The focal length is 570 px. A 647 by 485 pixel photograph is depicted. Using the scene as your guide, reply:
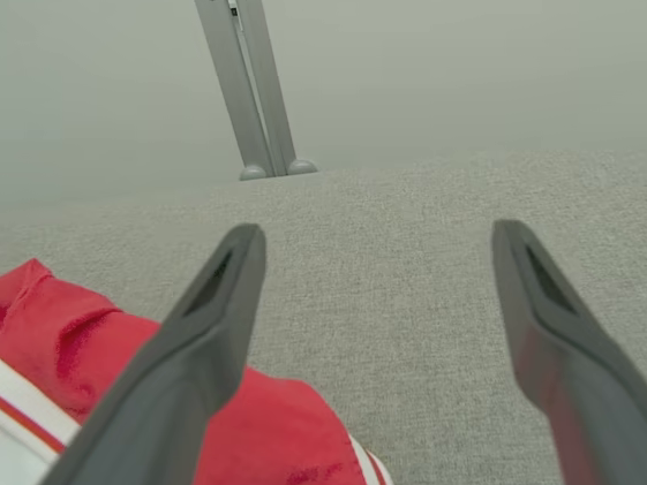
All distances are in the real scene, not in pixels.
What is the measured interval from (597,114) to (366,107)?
299 mm

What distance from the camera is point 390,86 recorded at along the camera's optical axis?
2.328 feet

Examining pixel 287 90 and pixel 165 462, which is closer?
pixel 165 462

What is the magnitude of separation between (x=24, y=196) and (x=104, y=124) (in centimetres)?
18.4

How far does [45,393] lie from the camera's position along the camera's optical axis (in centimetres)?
23.2

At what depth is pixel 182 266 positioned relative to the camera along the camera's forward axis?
1.223 feet

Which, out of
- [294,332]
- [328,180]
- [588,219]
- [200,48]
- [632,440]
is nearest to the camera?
[632,440]

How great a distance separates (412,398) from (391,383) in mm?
13

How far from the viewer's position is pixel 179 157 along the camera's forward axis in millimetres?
797

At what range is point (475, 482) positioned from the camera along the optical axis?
0.22 meters

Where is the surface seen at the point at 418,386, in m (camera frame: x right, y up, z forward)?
(0.044, -0.065, 0.263)

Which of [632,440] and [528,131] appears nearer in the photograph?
[632,440]

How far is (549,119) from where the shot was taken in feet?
2.34

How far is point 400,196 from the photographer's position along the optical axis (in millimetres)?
408

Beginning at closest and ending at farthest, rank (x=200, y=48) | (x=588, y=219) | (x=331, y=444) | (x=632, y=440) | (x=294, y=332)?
(x=632, y=440) < (x=331, y=444) < (x=294, y=332) < (x=588, y=219) < (x=200, y=48)

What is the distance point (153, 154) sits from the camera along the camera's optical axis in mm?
798

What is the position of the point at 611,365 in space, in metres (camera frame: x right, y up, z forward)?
(0.039, -0.017, 0.076)

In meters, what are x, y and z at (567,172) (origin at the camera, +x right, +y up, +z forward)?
(0.177, 0.050, 0.397)

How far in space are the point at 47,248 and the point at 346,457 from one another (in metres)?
0.32

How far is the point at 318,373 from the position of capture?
27.9 cm

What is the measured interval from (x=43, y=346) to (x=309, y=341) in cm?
12.1

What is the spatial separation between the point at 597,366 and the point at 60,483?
0.07 meters

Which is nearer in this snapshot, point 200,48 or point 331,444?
point 331,444
